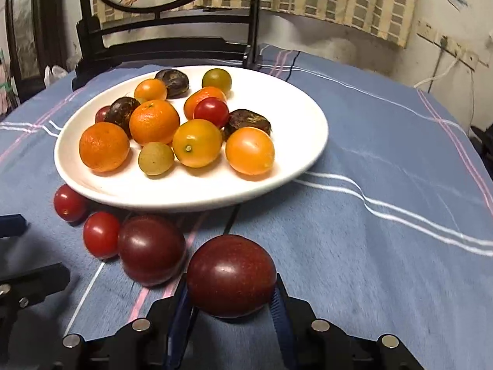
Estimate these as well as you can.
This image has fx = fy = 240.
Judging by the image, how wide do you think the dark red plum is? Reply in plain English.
1.5 inches, roughly.
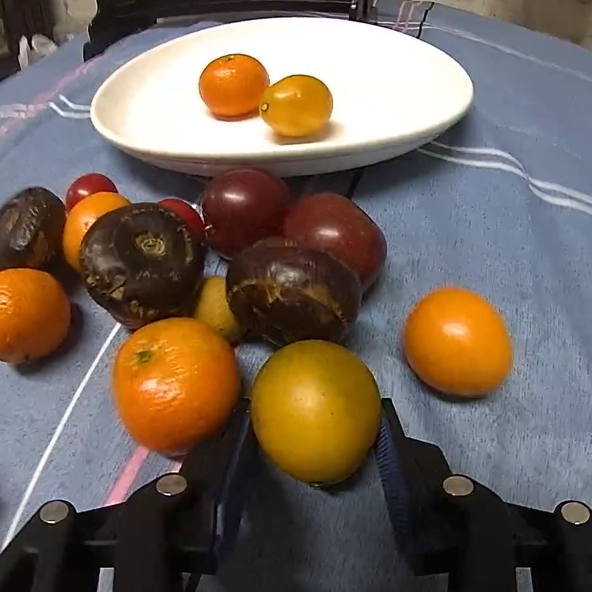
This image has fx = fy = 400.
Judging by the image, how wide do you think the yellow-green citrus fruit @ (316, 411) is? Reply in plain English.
1.5 inches, roughly.
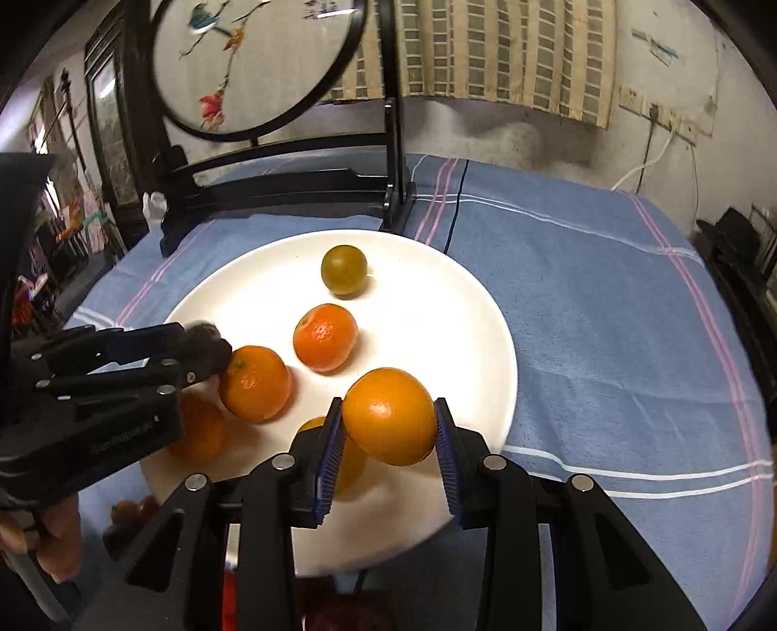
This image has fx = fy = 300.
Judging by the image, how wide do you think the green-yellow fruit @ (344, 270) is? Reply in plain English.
1.4 inches, roughly.
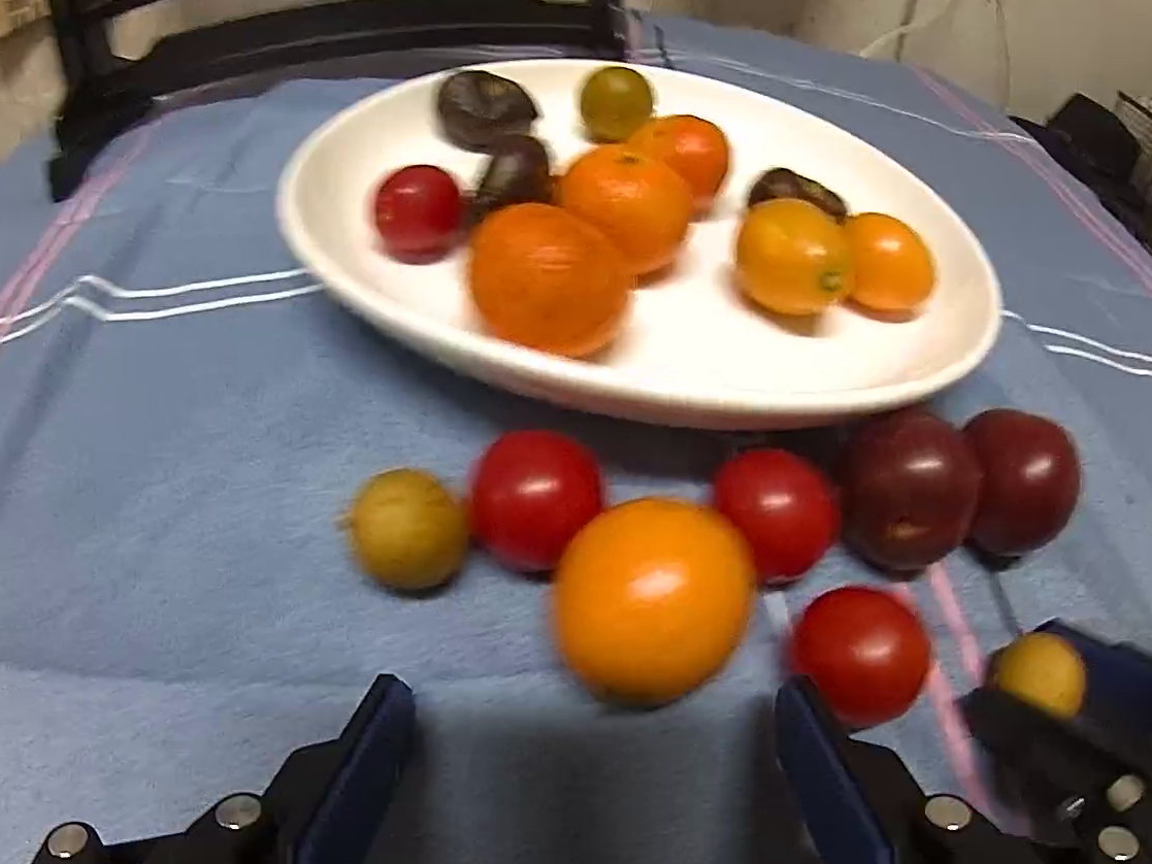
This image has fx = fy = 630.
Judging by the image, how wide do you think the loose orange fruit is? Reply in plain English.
1.5 inches, roughly.
